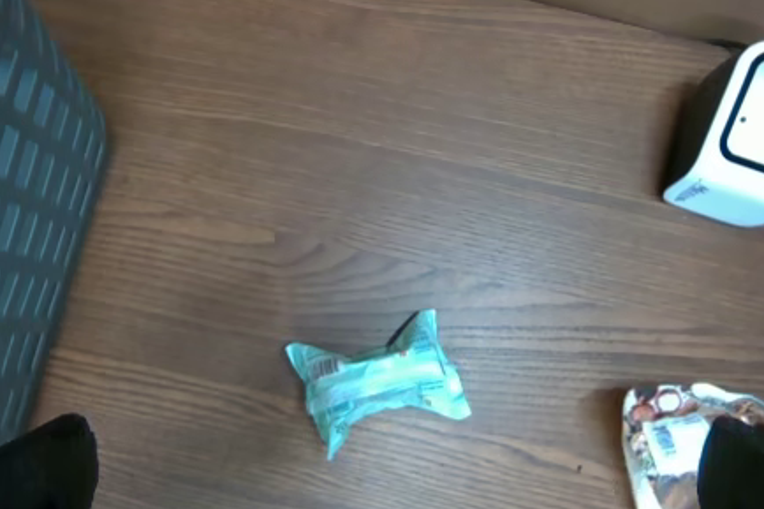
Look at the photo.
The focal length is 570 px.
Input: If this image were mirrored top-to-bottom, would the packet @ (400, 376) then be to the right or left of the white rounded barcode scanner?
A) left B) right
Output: A) left
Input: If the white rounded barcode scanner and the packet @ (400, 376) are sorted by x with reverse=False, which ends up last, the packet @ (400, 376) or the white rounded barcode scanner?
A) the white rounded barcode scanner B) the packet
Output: A) the white rounded barcode scanner
